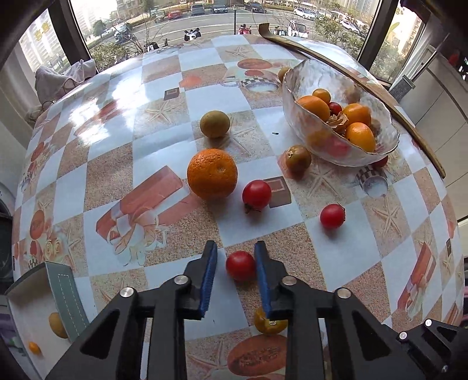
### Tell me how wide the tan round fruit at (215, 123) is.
The true width of the tan round fruit at (215, 123) is 1.1 inches.

